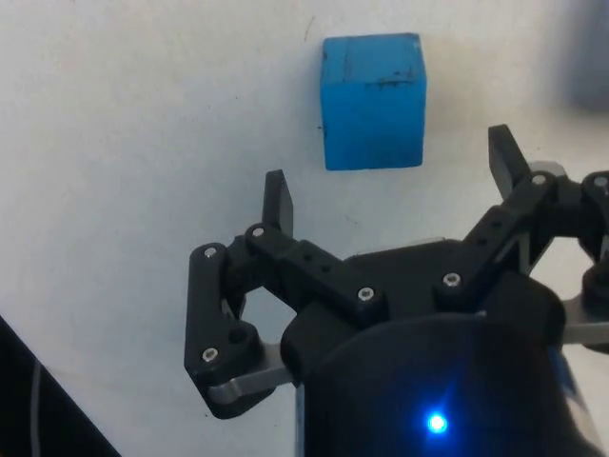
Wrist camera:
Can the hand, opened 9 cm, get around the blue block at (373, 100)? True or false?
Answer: True
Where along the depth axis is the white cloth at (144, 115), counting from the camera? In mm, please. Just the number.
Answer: 342
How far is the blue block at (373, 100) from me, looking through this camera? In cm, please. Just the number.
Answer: 27.0
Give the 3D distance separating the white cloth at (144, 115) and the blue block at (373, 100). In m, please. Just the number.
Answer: 0.146
